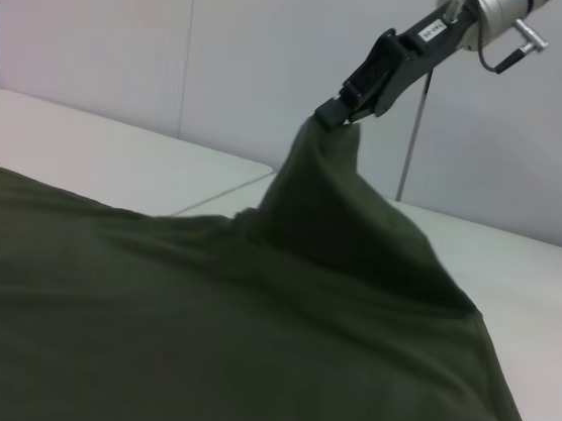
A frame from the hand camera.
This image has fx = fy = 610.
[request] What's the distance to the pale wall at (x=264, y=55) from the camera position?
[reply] 0.854 m
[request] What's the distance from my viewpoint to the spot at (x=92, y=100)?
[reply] 1.002 m
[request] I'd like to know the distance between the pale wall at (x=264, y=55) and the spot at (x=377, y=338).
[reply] 0.508 m
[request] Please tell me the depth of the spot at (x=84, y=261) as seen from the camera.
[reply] 0.524 m
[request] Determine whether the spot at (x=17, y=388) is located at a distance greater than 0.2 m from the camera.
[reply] Yes
